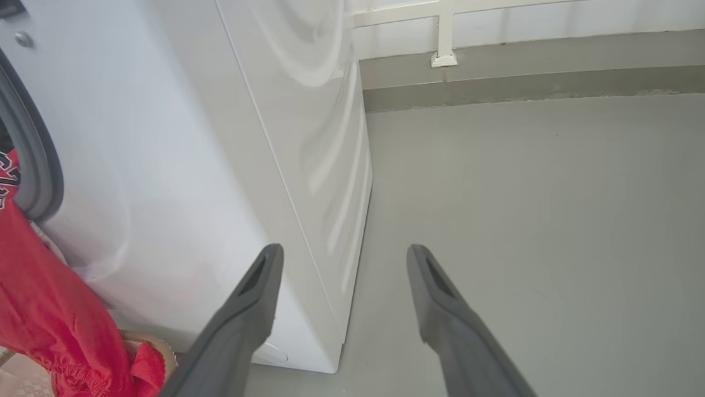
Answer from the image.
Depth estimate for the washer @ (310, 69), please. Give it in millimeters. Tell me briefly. The washer @ (310, 69) appears at a camera distance of 297 mm.
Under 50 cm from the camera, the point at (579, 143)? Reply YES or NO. NO.
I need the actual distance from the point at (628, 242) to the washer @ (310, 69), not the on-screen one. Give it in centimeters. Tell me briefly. Measured in 3D, the distance from the point at (628, 242) to the washer @ (310, 69) is 54.3 cm.
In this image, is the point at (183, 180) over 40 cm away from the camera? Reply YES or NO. NO.
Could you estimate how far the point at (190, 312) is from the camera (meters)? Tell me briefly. The camera is separated from the point at (190, 312) by 0.304 m.
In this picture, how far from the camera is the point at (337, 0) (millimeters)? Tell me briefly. The estimated depth of the point at (337, 0) from the camera is 400 mm.
